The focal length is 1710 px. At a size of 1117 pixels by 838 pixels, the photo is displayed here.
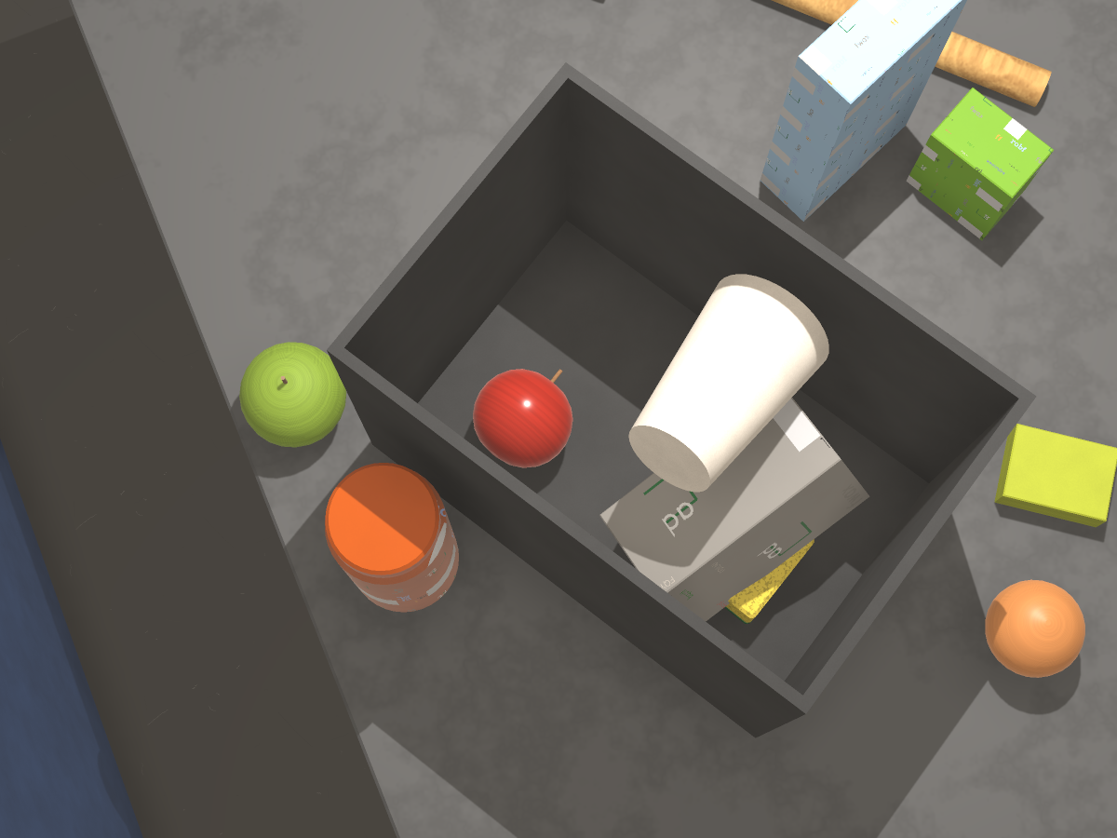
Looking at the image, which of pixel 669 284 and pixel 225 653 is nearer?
pixel 669 284

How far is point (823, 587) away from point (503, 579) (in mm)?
199

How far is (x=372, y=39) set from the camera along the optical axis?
3.769 ft

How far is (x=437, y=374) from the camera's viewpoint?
3.555 feet

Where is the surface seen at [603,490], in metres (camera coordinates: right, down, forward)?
(0.028, 0.045, 1.073)

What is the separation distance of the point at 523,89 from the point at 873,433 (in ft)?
1.069

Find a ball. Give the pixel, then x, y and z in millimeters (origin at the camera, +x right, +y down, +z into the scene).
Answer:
(1034, 628), at (278, 123, 998)

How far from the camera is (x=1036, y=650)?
1000 millimetres

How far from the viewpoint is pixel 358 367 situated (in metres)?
0.867

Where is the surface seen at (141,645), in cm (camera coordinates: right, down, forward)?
(-40.4, 21.9, 165.4)

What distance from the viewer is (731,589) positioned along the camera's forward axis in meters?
1.016

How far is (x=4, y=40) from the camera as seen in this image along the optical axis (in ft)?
5.917

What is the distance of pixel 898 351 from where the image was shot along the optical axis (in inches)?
36.17

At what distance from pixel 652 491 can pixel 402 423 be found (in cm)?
16.4

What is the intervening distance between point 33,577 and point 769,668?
0.834m

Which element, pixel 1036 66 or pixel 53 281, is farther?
pixel 53 281

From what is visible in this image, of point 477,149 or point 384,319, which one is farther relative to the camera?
point 477,149

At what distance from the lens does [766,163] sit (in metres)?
1.093
